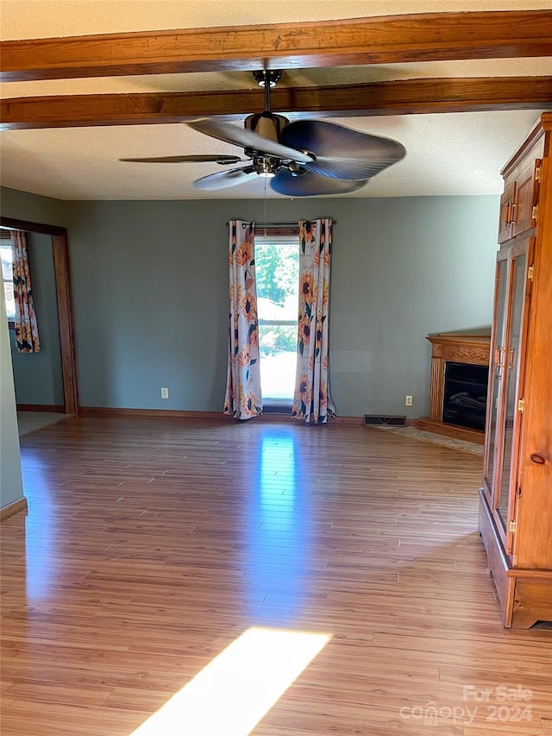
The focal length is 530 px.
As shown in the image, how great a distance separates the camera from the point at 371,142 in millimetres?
2123

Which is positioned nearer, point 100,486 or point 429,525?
point 429,525

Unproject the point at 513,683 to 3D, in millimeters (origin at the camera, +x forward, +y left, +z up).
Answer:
(2057, -920, -1222)

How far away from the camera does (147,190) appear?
5293 mm

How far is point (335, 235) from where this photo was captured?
5.62 metres

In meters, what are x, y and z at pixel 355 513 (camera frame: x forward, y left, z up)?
(3.55, -0.53, -0.98)

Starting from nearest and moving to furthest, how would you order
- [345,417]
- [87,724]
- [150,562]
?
[87,724], [150,562], [345,417]

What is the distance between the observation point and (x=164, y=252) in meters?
5.94

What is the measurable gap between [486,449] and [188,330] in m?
3.74

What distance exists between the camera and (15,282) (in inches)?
244

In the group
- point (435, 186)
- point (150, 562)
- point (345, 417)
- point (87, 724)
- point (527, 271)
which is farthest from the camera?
point (345, 417)

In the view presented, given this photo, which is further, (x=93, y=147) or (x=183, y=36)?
(x=93, y=147)

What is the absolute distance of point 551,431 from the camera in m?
2.30

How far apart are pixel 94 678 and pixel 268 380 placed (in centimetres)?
424

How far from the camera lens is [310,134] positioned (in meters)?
2.14

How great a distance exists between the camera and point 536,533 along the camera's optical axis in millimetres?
2344

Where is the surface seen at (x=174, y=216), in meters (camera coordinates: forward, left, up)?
(5.86, 1.12, 1.67)

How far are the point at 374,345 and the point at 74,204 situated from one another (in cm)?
374

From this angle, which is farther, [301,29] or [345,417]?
[345,417]

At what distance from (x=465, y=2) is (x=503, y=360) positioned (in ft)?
5.24

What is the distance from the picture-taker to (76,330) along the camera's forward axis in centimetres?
623

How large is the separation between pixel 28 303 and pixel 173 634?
16.3 feet

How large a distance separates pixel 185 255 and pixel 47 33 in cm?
379
